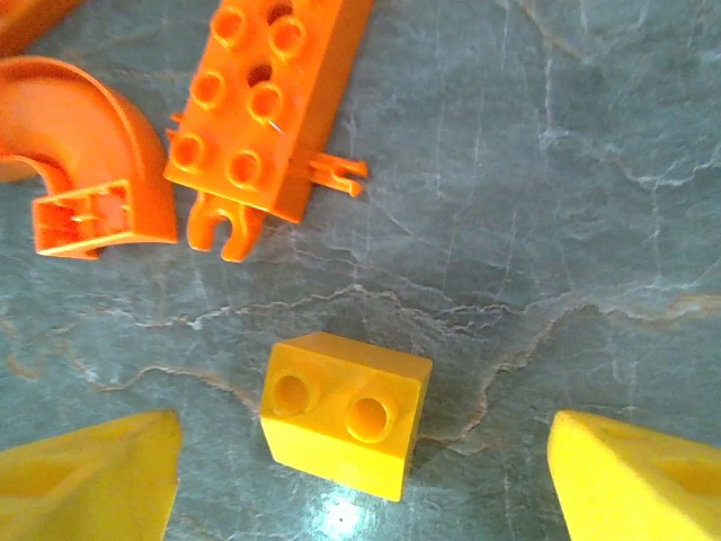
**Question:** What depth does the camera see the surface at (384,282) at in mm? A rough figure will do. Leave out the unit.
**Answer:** 116

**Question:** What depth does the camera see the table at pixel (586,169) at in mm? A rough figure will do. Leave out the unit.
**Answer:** 106

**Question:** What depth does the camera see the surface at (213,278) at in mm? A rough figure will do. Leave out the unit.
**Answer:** 127

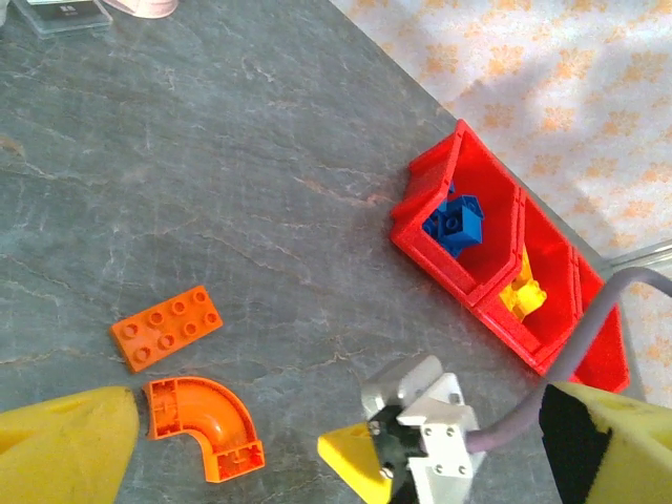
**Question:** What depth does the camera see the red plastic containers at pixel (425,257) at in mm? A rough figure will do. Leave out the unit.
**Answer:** 416

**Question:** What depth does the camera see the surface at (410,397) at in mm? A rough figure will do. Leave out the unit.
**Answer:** 170

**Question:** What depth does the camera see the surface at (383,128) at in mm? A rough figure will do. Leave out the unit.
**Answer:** 519

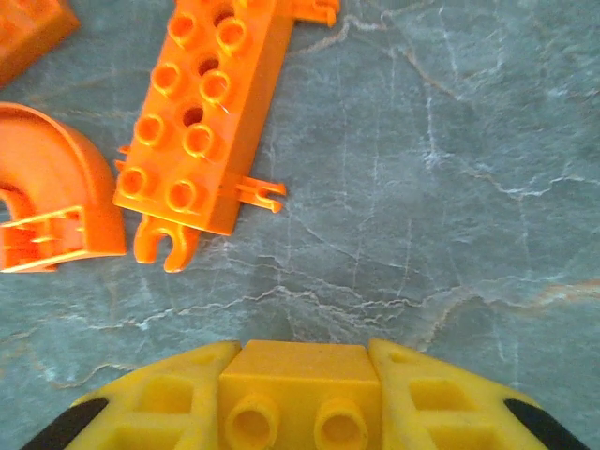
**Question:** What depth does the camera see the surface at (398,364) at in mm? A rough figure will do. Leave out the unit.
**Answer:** 77

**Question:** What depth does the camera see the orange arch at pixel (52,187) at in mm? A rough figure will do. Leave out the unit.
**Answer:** 122

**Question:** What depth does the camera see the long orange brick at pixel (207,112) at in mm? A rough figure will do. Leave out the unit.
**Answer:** 106

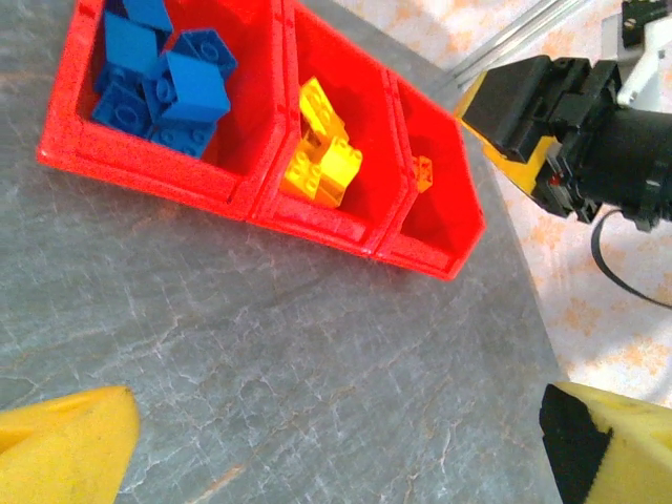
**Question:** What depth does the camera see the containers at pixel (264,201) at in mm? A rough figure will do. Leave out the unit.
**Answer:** 273

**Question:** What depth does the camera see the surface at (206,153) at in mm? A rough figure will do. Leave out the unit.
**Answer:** 305

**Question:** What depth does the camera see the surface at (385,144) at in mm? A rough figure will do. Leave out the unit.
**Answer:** 357

